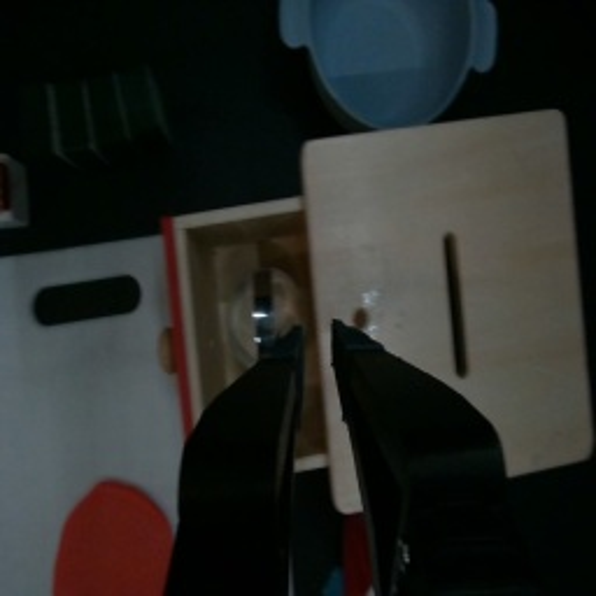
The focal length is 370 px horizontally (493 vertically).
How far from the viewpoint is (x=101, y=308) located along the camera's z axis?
290 millimetres

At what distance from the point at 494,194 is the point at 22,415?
13.96 inches

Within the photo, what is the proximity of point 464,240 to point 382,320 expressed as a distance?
5.6 centimetres

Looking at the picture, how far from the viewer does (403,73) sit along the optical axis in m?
0.31

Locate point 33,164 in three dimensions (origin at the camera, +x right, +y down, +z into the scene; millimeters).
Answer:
(-211, -80, 288)

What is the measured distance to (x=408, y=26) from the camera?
311mm

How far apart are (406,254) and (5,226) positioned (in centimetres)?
30.0

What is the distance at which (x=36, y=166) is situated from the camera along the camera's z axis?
11.35 inches

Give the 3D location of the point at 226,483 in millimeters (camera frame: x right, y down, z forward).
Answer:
(-14, 27, 70)

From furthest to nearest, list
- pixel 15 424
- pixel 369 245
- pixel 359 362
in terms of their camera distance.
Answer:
pixel 15 424 → pixel 369 245 → pixel 359 362

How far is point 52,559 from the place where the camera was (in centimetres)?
28.4

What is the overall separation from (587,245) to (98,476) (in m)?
0.45

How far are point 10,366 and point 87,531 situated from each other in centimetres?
11.5

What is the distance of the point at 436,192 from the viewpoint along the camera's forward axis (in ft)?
0.64

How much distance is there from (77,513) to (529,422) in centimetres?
32.2

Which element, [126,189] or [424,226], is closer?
[424,226]

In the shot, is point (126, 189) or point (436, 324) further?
point (126, 189)

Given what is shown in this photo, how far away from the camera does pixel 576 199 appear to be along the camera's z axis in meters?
0.33

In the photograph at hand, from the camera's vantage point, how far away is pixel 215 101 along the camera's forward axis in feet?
0.99

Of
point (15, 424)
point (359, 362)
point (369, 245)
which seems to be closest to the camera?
point (359, 362)

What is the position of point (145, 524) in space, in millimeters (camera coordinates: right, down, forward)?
(-121, 135, 286)

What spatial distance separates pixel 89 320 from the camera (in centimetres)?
28.9
